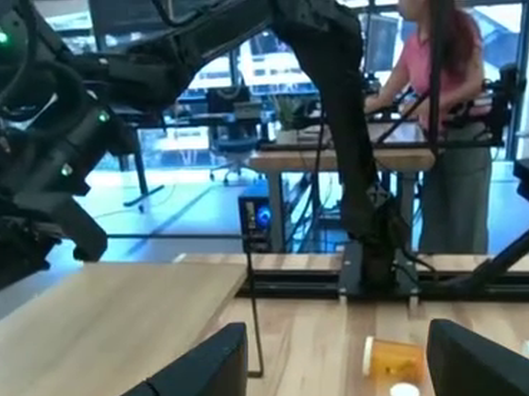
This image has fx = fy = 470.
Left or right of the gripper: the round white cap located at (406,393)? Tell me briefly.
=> right
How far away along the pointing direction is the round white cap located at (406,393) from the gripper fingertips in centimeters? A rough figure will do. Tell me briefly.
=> About 27 cm along the axis.
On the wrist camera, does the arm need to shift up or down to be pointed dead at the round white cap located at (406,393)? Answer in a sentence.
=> Move the hand down.
